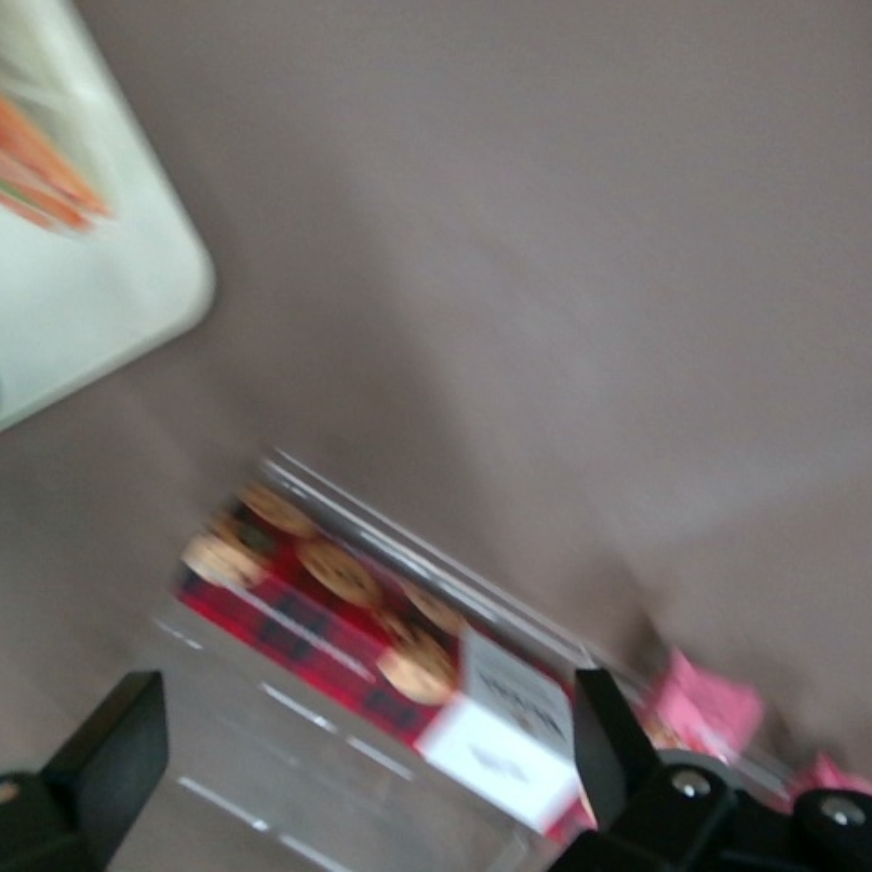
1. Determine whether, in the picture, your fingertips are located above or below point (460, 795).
Above
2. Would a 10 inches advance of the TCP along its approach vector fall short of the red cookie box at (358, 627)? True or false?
False
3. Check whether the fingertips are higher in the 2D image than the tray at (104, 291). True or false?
False
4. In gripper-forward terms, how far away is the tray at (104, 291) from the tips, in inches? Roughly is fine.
11
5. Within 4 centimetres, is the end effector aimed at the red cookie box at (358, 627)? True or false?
False
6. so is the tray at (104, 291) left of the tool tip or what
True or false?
True
